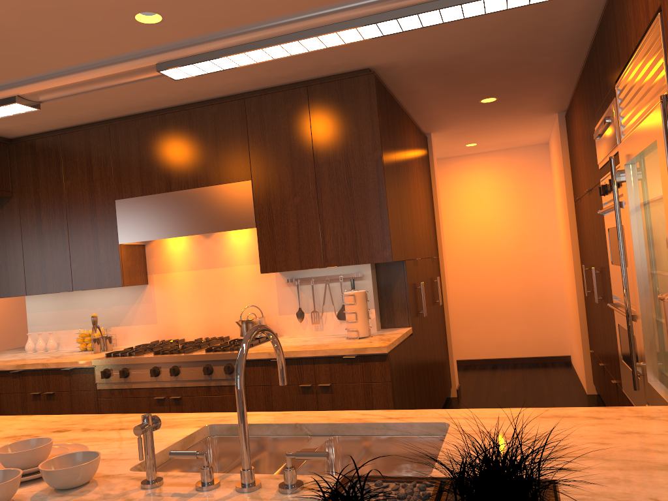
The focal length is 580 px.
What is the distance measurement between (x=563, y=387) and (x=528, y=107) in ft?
8.80

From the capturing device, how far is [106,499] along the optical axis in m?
1.27

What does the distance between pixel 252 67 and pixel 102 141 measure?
144 centimetres

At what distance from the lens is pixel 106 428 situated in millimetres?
1905

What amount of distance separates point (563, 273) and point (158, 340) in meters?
4.52

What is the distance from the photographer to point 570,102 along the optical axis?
188 inches

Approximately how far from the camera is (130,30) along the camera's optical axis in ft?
9.07

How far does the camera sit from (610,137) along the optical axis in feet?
9.90

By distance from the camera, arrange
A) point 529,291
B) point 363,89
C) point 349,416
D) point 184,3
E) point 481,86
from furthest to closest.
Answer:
point 529,291 > point 481,86 > point 363,89 > point 184,3 > point 349,416

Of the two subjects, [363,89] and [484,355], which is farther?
[484,355]

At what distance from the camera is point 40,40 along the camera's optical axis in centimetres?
278

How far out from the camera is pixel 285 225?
3.75 metres

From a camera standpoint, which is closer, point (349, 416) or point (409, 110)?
point (349, 416)

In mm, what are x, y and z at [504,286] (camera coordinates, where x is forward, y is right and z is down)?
(7017, 2069, 431)

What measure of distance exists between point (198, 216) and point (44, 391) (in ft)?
5.17

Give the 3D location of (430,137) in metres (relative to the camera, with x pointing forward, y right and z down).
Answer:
(5.69, 0.95, -1.11)

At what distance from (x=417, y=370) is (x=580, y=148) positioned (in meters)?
2.14

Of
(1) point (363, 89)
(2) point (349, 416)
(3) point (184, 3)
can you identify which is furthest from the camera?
(1) point (363, 89)

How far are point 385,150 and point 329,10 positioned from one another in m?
2.59

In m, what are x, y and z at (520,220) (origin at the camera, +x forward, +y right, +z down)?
(6.96, 2.25, -0.36)

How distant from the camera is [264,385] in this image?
11.2ft

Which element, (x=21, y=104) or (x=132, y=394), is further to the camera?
(x=132, y=394)

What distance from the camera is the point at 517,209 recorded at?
274 inches
